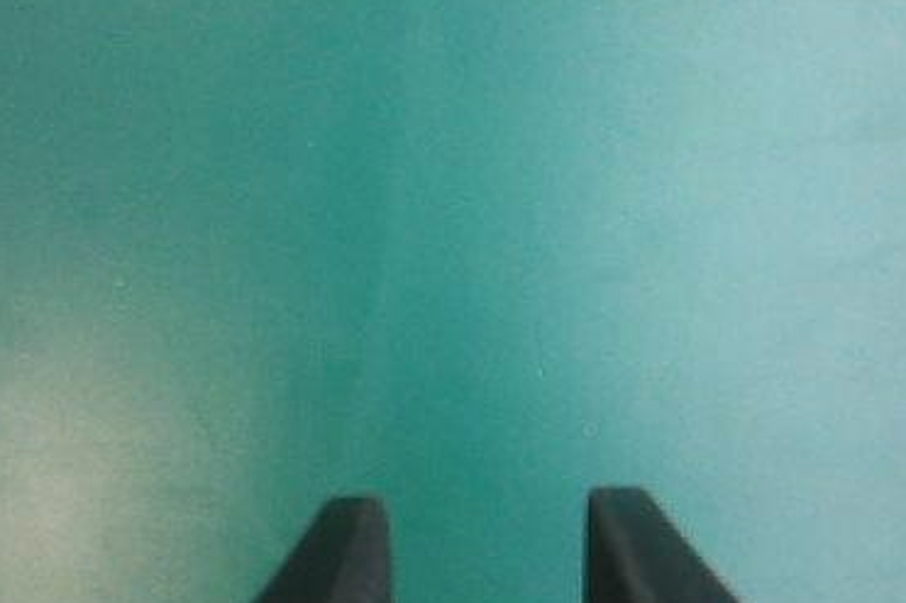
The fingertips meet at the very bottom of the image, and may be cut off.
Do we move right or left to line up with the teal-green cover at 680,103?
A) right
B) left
A
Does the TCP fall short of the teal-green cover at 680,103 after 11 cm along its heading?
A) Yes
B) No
A
